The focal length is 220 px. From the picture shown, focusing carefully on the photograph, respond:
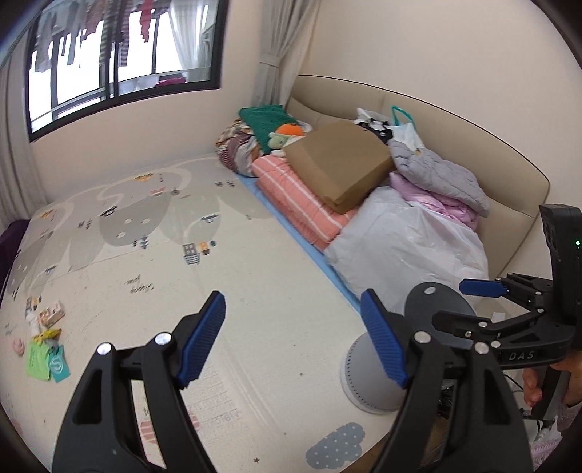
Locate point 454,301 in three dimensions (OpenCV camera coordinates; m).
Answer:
(0.359, 0.144, 0.386)

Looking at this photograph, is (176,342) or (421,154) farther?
(421,154)

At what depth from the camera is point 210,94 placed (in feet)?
4.032

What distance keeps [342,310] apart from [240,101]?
1490 mm

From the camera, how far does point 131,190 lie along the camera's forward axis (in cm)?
101.3

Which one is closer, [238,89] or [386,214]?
[386,214]

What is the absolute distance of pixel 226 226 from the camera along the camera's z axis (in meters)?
0.873

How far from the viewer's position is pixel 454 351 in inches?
2.65

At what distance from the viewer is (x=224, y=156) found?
1.282 meters

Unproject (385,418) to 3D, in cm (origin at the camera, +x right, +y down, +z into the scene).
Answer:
(23.6, 46.1, 39.3)

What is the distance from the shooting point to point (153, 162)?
1270 millimetres

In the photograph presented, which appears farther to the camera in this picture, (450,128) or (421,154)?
(450,128)

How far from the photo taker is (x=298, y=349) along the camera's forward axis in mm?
538

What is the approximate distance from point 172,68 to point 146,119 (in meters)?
0.486

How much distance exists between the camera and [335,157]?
76.3 cm

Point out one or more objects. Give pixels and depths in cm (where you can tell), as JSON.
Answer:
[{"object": "bin", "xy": [367, 378], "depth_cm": 38.0}, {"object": "brown paper bag", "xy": [338, 164], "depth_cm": 73.7}, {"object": "window", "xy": [120, 55]}, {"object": "play mat", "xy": [175, 251], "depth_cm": 72.5}, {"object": "big white plastic bag", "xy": [407, 247], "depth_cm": 51.3}]

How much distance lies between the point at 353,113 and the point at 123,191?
4.502 ft

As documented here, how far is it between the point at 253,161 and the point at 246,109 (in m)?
0.556
